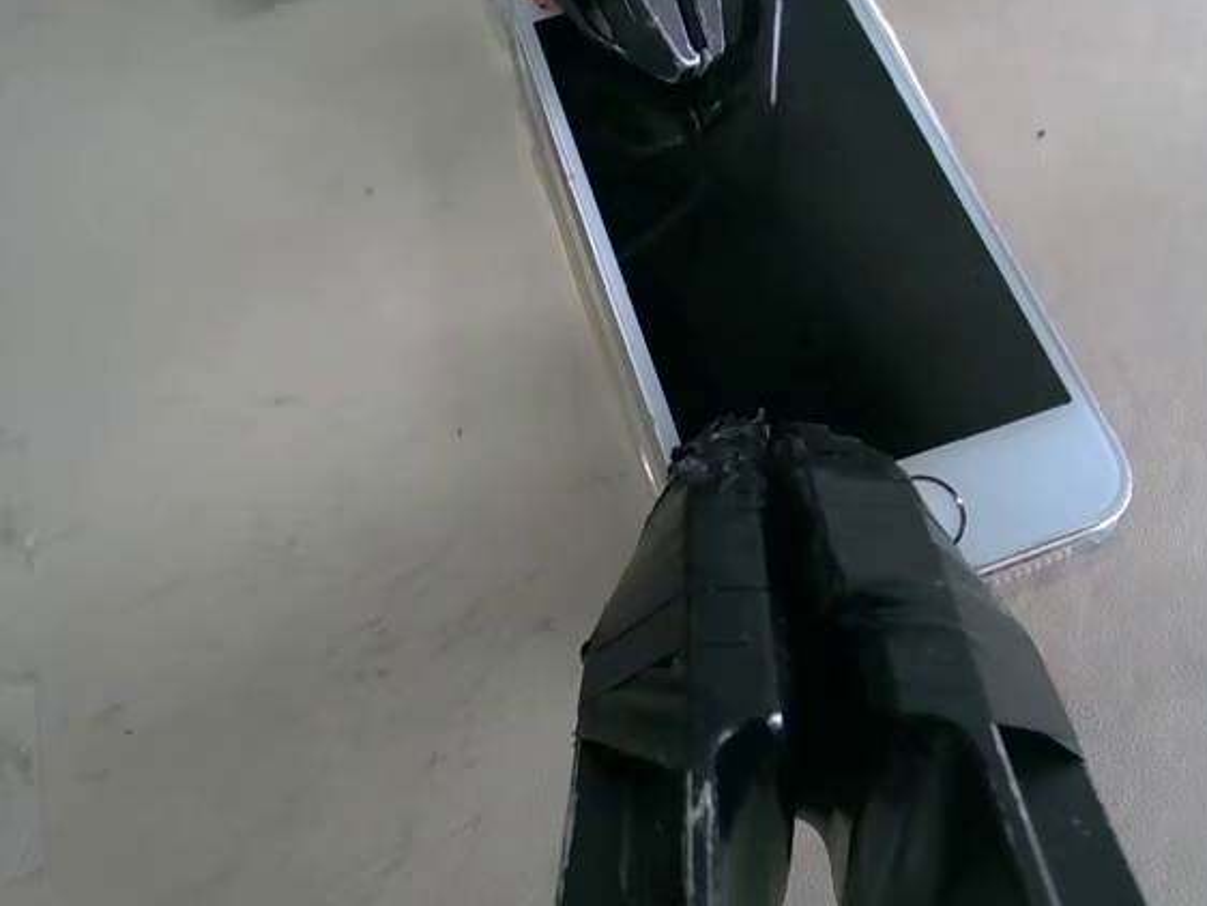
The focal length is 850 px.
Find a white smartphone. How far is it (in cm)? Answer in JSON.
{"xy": [737, 314], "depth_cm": 11.7}
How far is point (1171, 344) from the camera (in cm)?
11.8
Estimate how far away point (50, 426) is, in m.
0.116
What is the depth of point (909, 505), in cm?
7.4
